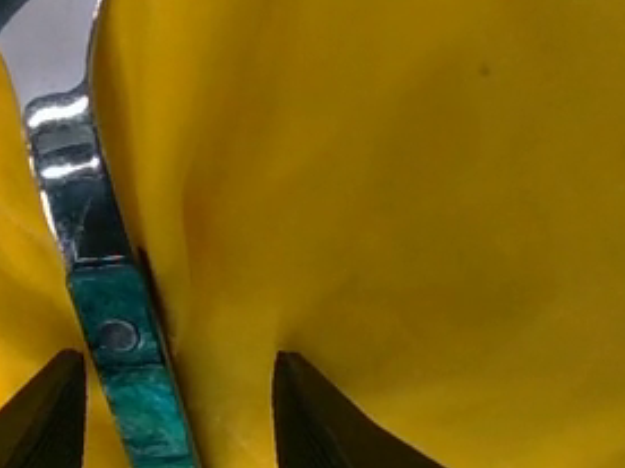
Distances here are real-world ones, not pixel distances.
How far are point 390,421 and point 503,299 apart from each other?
0.100 feet

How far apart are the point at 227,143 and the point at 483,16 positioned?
0.126 feet

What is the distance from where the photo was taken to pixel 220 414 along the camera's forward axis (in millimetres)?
156

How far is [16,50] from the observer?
0.386 ft

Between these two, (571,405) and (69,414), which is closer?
(69,414)

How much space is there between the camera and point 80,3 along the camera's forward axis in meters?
0.113

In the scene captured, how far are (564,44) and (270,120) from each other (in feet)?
0.130

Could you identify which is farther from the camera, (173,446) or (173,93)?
(173,446)

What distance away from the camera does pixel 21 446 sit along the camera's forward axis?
3.93 inches

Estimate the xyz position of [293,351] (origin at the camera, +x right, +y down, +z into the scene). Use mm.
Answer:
(-3, 20, 148)

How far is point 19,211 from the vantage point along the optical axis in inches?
5.31

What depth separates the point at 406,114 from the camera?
126 mm

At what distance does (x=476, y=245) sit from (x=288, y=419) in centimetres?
3.8

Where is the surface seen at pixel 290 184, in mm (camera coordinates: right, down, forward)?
(-3, -7, 132)

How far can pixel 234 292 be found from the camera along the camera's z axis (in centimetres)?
14.2

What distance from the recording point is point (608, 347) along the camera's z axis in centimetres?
14.5

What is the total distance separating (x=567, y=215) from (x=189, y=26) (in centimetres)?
6.0

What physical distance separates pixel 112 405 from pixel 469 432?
61mm

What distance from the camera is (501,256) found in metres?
0.137

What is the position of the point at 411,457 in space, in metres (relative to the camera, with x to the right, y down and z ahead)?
(0.011, 0.026, 0.102)
